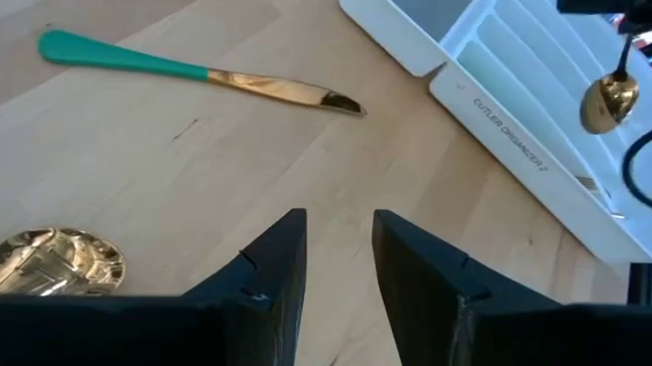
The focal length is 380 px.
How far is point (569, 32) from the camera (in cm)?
44.5
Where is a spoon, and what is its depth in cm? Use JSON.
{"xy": [52, 261], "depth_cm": 16.9}
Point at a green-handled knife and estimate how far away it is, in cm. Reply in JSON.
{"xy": [71, 49], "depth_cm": 22.8}
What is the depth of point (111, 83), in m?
0.233
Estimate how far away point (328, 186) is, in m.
0.269
